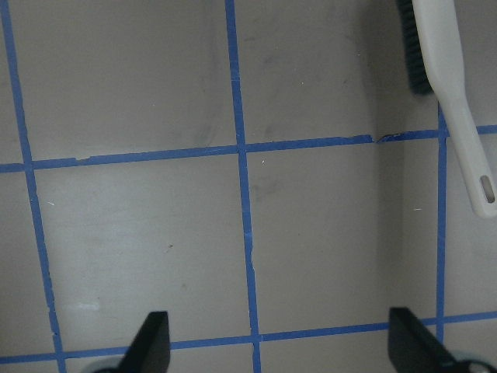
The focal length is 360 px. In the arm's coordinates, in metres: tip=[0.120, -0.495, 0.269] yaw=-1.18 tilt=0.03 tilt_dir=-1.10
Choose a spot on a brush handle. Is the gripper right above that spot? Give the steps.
Brush handle: pixel (436, 15)
Spot straight below the gripper: (254, 214)
Error right in the picture ≈ 0.179 m
Error up in the picture ≈ 0.205 m
Picture right, in the arm's axes = (cos(yaw), sin(yaw)) = (cos(-1.18), sin(-1.18)) = (0.381, -0.925)
Picture up, in the arm's axes = (-sin(yaw), cos(yaw)) = (0.925, 0.381)
Move = error right × picture right + error up × picture up = 0.179 × (0.381, -0.925) + 0.205 × (0.925, 0.381) = (0.258, -0.087) m
Goal = tip + move = (0.120, -0.495) + (0.258, -0.087) = (0.378, -0.582) m
Distance to move = √(0.258² + (-0.087)²) = 0.272 m
Lined up (within 0.02 m)? 0.272 ≥ 0.02, so no
